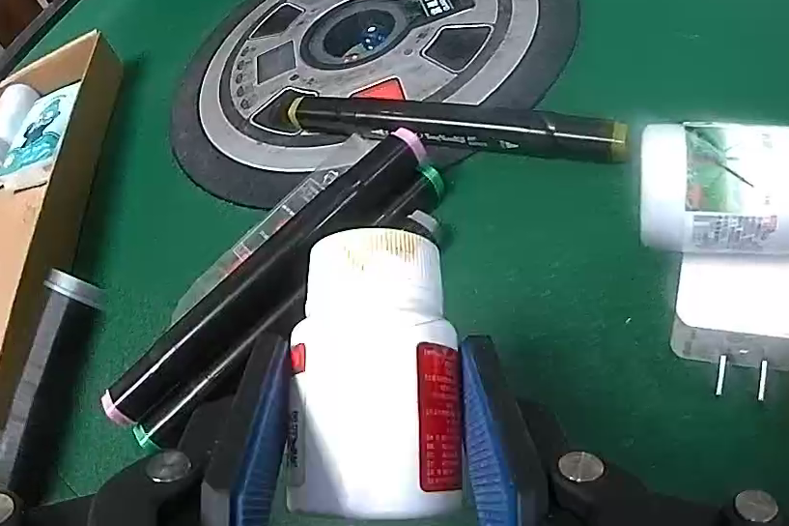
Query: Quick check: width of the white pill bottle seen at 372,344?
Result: 3.1 cm
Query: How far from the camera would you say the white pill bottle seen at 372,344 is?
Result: 10.6 cm
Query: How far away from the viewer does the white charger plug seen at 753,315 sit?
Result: 13.1 cm
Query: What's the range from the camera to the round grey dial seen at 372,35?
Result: 30.2 cm
